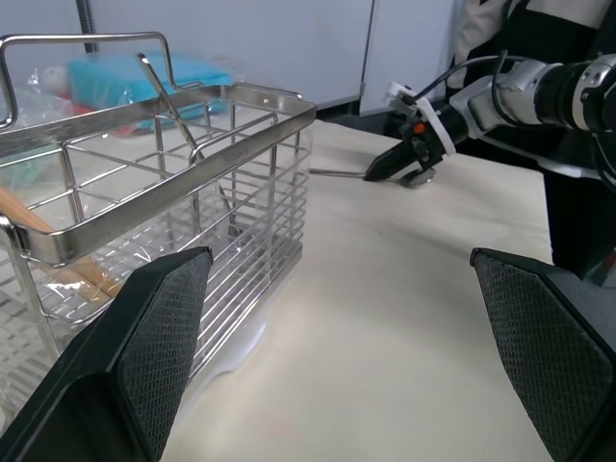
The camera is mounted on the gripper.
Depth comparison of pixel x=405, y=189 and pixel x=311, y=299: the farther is pixel x=405, y=189.
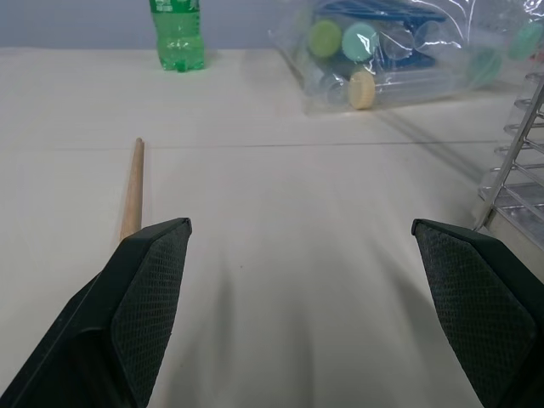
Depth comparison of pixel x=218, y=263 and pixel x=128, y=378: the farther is pixel x=218, y=263.
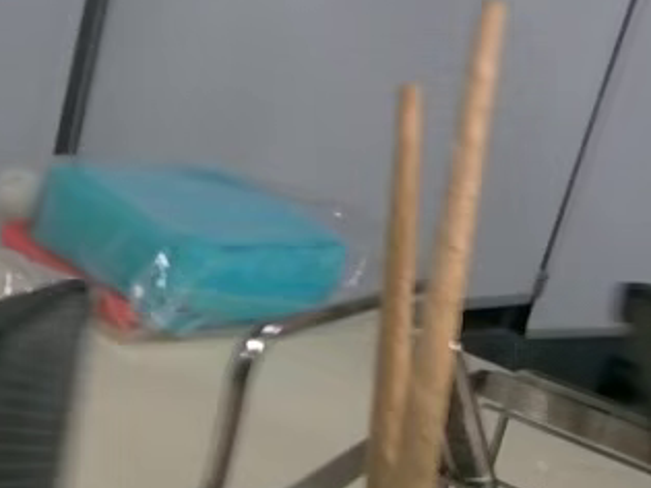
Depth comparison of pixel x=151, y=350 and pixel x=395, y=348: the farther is pixel x=151, y=350.
